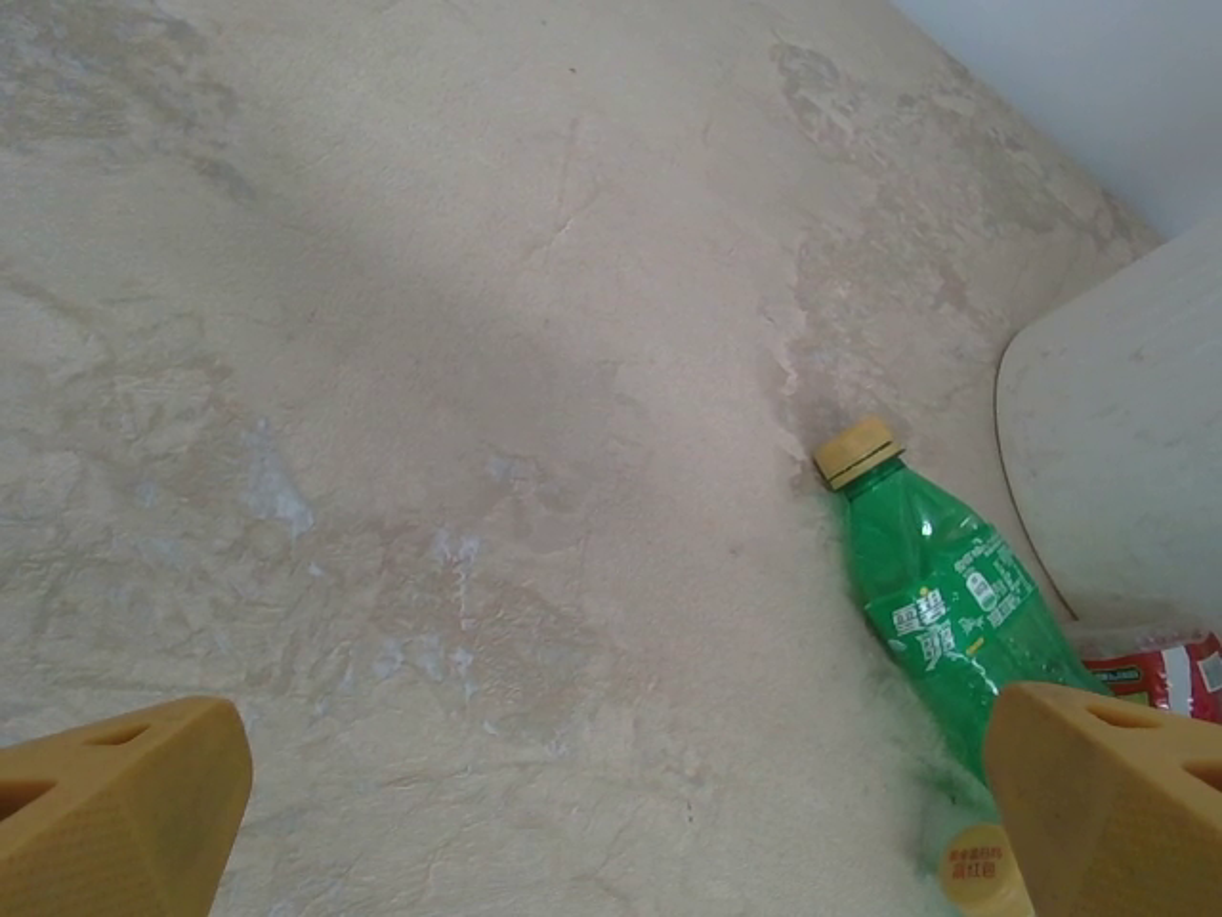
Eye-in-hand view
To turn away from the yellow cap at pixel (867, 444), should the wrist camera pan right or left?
Left.

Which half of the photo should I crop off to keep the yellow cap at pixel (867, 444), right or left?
Left.

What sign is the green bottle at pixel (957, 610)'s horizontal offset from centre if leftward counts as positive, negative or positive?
Negative.

